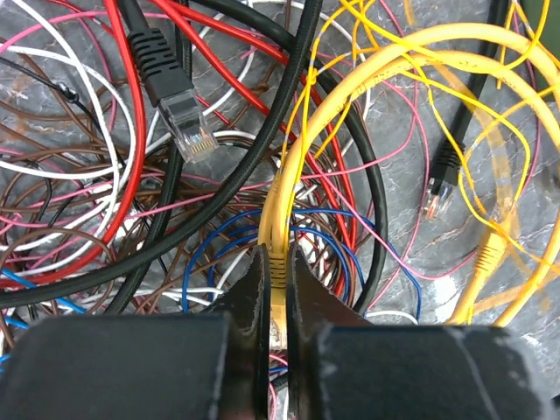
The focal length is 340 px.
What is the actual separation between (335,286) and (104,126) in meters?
0.12

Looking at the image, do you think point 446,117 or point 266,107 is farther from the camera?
point 446,117

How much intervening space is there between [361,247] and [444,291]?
0.07 m

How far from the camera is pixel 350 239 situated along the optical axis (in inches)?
6.71

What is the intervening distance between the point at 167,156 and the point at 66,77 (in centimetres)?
4.5

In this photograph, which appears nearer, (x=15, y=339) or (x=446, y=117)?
(x=15, y=339)

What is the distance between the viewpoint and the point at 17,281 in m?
0.13

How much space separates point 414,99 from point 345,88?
0.05 m

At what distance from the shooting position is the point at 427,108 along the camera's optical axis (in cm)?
17.3

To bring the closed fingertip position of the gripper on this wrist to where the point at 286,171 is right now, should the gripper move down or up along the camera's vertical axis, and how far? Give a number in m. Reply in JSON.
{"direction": "up", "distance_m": 0.035}

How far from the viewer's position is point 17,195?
12.9 cm

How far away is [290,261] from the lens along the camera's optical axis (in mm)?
122

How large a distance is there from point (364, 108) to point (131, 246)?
0.12 meters

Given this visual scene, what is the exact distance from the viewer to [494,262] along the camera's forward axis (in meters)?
0.18

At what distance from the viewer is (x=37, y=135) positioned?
0.423 feet

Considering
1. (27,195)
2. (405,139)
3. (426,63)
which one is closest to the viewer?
(27,195)

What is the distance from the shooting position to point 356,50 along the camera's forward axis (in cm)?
15.5

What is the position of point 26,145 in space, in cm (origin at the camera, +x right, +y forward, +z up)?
(-9.7, 12.8, 2.5)

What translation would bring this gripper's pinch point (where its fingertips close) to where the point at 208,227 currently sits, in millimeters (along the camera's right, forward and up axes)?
(-32, 1, 12)

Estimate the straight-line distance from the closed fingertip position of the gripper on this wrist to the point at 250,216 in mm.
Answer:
22

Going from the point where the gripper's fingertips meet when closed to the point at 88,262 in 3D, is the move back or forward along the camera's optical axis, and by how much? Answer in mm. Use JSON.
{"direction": "back", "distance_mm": 18}

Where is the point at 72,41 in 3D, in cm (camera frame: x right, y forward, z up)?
(-7.8, 12.5, 6.2)

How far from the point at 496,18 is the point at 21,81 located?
8.35 inches

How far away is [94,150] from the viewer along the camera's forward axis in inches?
5.18

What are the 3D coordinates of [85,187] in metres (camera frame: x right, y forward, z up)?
(-0.078, 0.133, 0.009)

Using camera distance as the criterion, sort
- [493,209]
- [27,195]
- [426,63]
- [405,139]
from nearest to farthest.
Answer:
[27,195] → [426,63] → [405,139] → [493,209]

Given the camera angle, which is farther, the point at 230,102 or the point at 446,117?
the point at 446,117
